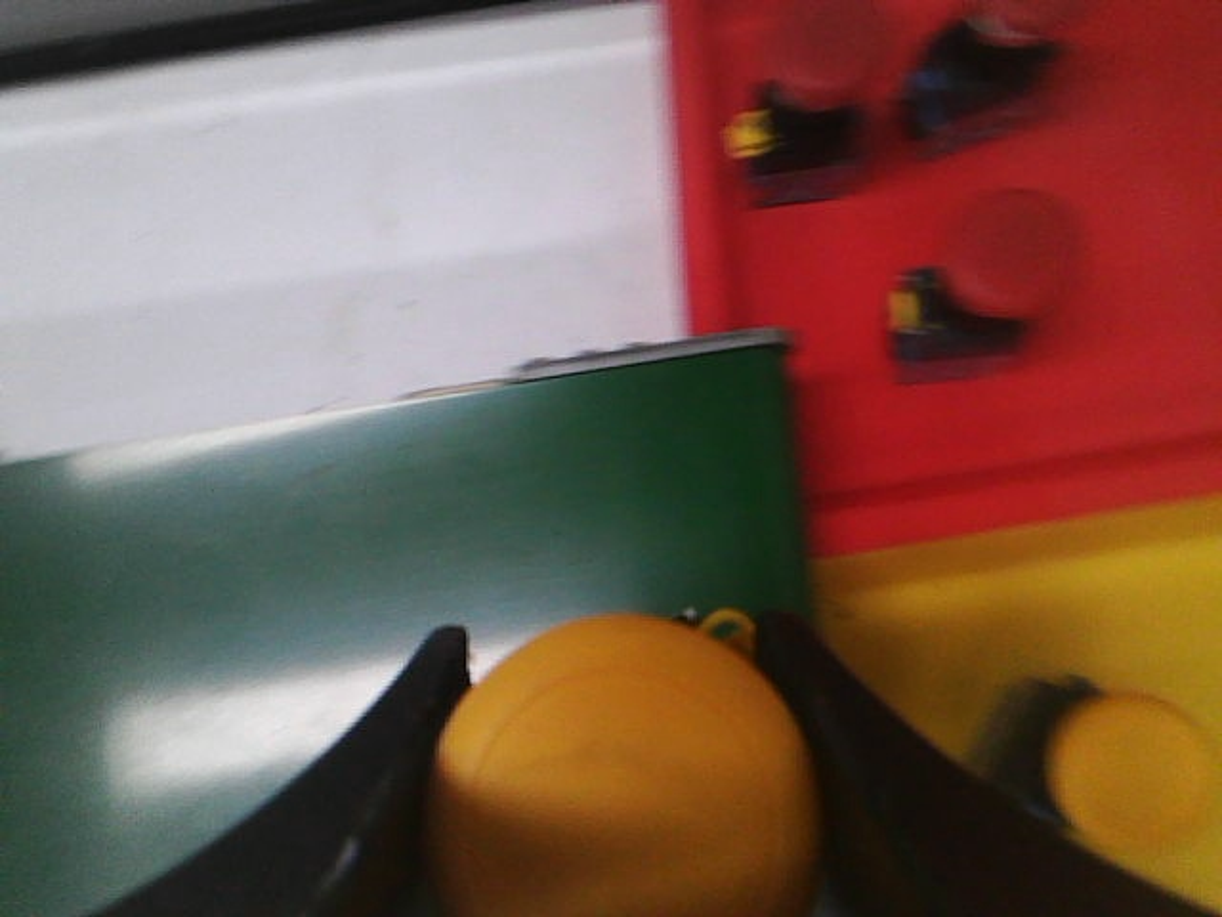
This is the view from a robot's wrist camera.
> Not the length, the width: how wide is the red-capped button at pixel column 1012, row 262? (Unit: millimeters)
35
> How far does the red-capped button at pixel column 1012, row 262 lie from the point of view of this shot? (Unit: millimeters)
250
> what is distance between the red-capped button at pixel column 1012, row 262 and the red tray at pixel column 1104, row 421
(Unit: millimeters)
93
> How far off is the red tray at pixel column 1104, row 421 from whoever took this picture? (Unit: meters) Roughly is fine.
0.31
